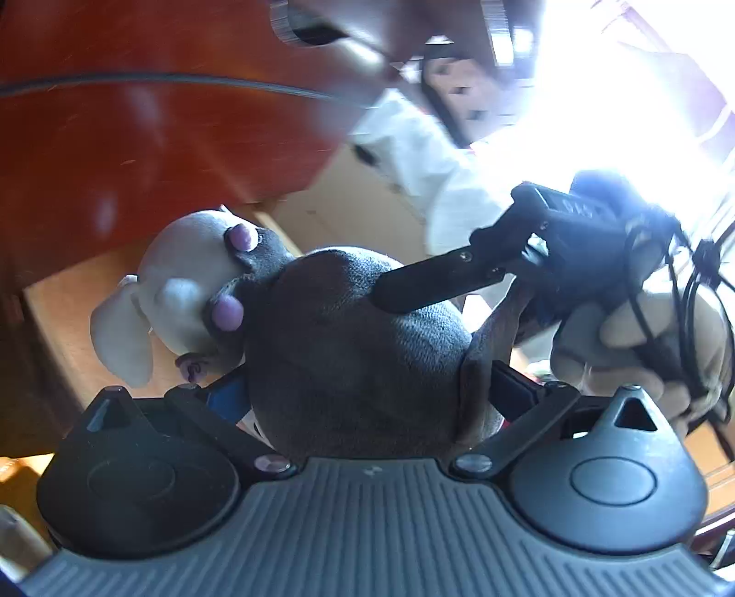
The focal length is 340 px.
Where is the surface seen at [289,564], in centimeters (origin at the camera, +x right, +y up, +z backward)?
(-1.2, -4.0, -3.8)

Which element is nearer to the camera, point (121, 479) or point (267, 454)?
point (121, 479)

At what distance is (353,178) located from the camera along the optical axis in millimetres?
842

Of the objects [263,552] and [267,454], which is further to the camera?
[267,454]

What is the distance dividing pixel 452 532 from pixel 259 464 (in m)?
0.041

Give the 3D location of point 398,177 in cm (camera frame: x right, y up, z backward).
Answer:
(6.1, 28.6, -80.7)

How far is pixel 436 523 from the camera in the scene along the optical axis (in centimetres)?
4.7

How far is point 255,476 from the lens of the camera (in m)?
0.060

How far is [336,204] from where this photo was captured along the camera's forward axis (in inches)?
34.89

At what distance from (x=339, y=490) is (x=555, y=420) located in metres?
0.057

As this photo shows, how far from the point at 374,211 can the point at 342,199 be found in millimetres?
92

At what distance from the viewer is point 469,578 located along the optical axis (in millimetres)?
35

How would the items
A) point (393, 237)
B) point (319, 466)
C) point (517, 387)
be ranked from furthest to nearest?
point (393, 237), point (517, 387), point (319, 466)

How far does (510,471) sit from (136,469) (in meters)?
0.078

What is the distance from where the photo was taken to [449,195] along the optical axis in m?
0.779

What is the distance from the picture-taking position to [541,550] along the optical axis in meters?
0.038

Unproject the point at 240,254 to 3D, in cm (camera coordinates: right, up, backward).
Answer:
(-6.2, 1.9, -15.1)

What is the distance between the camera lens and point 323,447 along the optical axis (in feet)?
0.403

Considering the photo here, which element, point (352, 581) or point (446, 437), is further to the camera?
point (446, 437)

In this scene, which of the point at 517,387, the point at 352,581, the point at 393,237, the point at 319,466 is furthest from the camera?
the point at 393,237

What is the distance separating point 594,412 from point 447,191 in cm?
76.0

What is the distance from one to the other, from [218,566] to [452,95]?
439 mm

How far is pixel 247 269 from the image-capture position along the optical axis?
152 millimetres
